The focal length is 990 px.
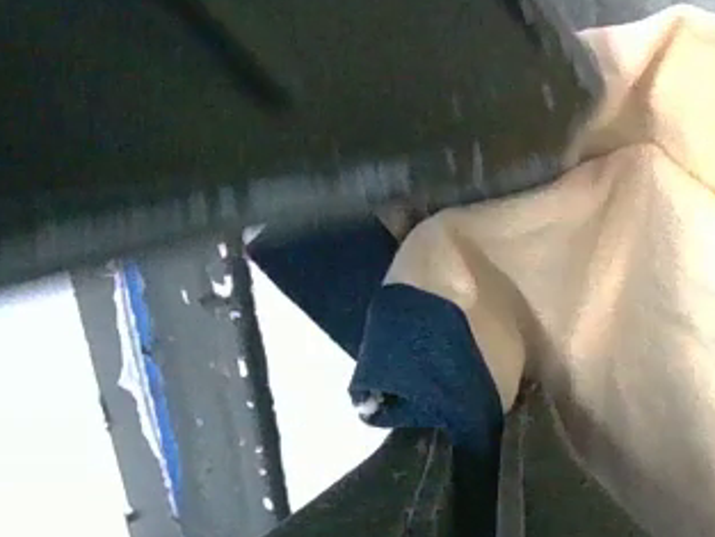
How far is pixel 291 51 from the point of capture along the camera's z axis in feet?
0.261

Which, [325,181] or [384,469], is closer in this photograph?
[325,181]

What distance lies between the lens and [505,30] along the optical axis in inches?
3.59

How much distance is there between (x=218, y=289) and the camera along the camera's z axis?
0.256 metres

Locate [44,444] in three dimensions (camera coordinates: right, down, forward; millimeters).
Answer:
(-138, 79, 474)

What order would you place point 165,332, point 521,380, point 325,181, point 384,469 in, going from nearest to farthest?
point 325,181
point 384,469
point 521,380
point 165,332

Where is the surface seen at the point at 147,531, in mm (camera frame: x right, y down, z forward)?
(-72, 92, 365)

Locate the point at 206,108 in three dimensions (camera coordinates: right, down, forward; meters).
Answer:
(-0.011, -0.012, 0.078)

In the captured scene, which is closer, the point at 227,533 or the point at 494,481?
the point at 494,481

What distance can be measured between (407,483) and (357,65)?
0.138ft

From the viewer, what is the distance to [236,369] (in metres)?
0.263

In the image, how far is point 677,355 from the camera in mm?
111

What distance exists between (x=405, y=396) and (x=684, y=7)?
0.056 m

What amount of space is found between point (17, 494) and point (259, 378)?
0.376 meters

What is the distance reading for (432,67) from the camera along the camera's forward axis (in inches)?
3.46

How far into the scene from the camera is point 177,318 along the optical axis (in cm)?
28.5

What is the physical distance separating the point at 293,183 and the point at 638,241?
0.166 feet

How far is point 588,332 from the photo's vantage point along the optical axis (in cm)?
12.0

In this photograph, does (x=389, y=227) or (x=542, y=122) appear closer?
(x=542, y=122)

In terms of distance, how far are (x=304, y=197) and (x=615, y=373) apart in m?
0.054

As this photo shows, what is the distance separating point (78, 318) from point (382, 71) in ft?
0.936

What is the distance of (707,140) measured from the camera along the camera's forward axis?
108mm

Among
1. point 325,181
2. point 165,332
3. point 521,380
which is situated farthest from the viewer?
point 165,332
